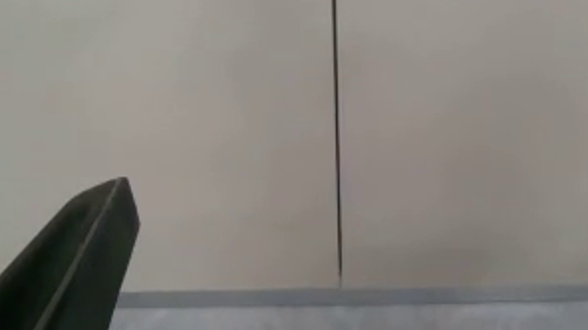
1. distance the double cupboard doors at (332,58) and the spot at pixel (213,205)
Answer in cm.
19.1 centimetres
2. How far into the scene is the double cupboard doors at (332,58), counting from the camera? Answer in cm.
49.2 centimetres
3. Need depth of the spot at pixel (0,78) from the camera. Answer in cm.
50.4 centimetres
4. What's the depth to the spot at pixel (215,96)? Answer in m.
0.517 metres
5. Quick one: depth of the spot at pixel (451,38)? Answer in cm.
48.0 centimetres
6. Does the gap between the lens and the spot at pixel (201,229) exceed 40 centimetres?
yes
